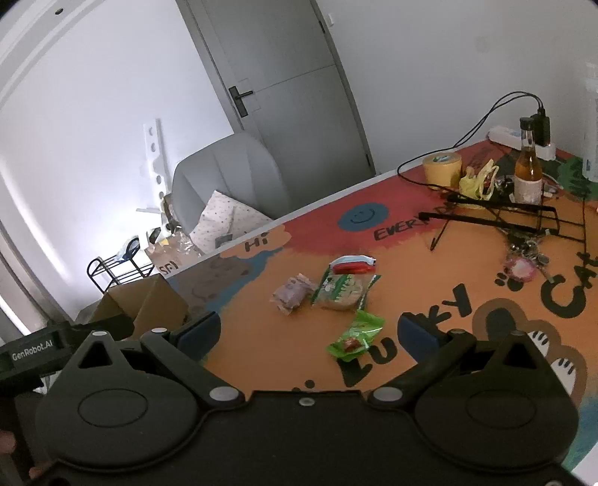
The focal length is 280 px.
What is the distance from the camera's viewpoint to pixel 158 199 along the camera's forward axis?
1786 millimetres

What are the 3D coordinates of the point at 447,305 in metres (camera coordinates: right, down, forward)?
(0.164, 0.067, 0.293)

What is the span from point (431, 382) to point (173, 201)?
1185mm

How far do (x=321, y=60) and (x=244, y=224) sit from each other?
1.367m

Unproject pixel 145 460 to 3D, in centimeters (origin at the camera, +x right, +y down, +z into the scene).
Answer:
(-2.8, 3.7, 3.2)

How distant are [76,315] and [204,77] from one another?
264.6 centimetres

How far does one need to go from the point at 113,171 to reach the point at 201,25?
122.4 centimetres

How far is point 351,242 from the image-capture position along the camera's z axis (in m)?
0.460

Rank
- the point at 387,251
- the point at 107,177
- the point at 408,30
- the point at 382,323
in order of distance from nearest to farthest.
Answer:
the point at 382,323 → the point at 387,251 → the point at 408,30 → the point at 107,177

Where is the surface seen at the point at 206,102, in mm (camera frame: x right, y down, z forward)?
(-682, -992, 1639)

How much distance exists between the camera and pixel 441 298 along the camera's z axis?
304 millimetres

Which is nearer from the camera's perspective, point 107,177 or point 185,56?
point 185,56

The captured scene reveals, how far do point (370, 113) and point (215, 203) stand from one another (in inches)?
47.81

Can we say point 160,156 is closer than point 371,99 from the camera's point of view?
No

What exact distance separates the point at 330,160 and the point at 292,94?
57.6 cm

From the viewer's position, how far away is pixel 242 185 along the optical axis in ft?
3.693

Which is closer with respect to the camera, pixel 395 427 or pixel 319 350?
pixel 395 427

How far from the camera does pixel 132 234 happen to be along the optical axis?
1.942 metres

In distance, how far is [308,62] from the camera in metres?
1.629

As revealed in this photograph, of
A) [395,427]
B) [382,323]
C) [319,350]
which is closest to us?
[395,427]

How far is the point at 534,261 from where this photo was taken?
0.899ft

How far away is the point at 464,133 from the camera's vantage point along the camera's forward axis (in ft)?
2.859

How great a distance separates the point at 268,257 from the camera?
51.8 cm
